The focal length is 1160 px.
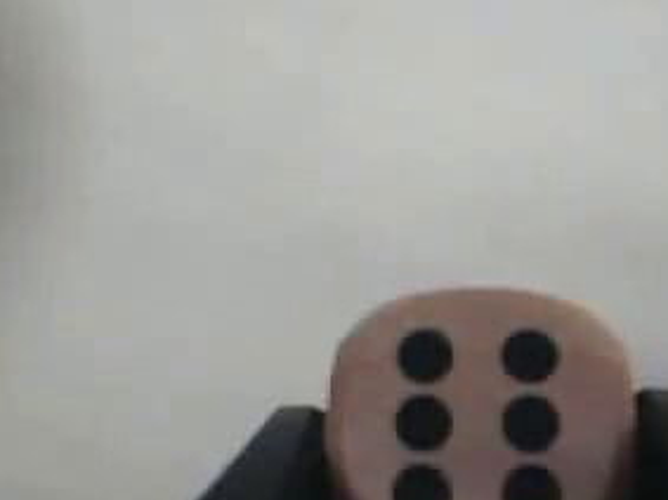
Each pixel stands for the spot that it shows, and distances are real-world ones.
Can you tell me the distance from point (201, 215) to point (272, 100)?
26 mm

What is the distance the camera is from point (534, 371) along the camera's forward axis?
0.363 ft

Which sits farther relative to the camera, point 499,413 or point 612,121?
point 612,121

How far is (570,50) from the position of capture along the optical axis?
0.694ft

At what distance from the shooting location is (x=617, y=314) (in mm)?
206

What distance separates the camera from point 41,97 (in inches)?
9.43

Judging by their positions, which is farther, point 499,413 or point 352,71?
point 352,71

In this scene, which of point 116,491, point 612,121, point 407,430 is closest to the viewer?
point 407,430

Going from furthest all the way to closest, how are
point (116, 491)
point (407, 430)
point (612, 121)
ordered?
point (116, 491) > point (612, 121) > point (407, 430)

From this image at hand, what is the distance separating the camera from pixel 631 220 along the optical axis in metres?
0.207

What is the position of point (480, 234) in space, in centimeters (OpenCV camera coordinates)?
(2.7, -0.3, 21.4)

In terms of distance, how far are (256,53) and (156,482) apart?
0.279 ft

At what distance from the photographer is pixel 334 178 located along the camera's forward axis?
222 mm

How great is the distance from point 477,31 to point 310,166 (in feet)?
0.134

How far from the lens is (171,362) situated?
22.9cm

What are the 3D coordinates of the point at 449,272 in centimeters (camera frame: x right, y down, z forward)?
(2.1, 0.4, 21.5)

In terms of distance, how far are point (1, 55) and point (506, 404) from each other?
6.57 inches

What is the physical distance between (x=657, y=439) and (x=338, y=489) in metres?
0.031

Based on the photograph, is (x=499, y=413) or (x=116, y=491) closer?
(x=499, y=413)

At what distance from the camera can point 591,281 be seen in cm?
20.8

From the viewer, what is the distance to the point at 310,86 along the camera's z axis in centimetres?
22.5

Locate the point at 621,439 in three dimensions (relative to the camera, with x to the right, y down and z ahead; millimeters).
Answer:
(27, 18, 109)

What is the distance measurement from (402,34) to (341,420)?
0.125 m
